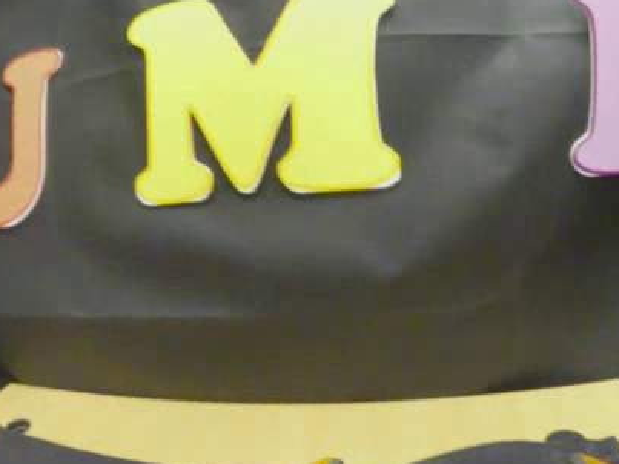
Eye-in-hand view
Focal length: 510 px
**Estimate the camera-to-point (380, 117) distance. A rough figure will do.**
65 cm

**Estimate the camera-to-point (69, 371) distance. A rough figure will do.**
82 cm

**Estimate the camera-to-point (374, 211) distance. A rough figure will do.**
67 cm

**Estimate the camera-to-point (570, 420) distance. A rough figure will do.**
56 cm

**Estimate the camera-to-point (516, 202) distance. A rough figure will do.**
62 cm

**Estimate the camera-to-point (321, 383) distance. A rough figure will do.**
74 cm

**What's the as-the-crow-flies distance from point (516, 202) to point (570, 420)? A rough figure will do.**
35 cm

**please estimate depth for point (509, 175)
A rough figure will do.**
62 cm

